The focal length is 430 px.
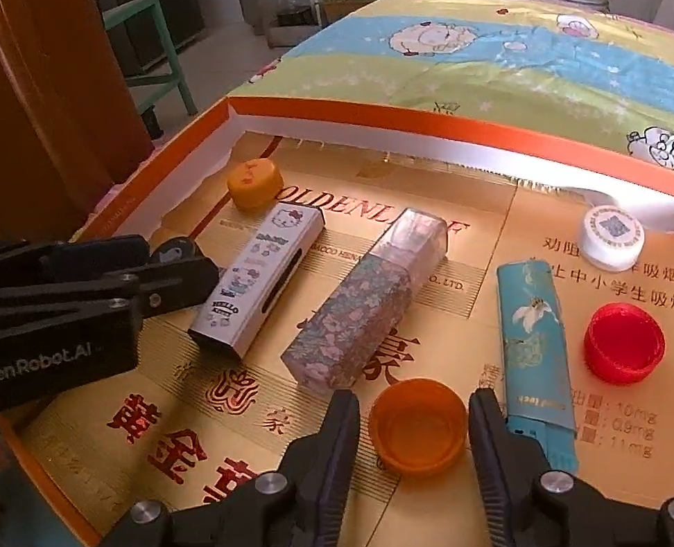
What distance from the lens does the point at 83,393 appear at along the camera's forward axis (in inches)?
6.28

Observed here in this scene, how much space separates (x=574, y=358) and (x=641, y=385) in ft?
0.092

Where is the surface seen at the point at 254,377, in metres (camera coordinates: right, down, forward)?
(-0.032, 0.039, 0.157)

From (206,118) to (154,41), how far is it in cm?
245.9

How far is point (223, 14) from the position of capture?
2.311m

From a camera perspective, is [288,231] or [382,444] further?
[288,231]

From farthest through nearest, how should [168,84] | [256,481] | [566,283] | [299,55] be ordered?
1. [168,84]
2. [299,55]
3. [566,283]
4. [256,481]

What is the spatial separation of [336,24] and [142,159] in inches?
11.25

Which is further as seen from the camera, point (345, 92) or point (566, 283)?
point (345, 92)

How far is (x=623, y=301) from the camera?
14.3 centimetres

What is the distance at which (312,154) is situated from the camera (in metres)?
0.244

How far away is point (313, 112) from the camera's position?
233 millimetres

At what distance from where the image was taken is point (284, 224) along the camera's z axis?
192 millimetres

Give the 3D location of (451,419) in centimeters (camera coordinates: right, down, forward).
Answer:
(3.4, 4.4, 12.0)

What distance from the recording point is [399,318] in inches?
6.13

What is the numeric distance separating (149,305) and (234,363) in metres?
0.041

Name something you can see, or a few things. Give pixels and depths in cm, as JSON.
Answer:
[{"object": "white cap", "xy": [613, 238], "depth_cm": 15.0}, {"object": "Hello Kitty box", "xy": [259, 287], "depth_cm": 17.0}, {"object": "teal box", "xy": [537, 349], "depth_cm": 12.7}, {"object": "green stool", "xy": [164, 45], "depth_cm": 133.3}, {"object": "floral box", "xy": [363, 300], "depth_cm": 14.6}, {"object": "upturned orange cap", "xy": [419, 435], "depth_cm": 12.2}]

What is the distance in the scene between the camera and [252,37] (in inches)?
83.19
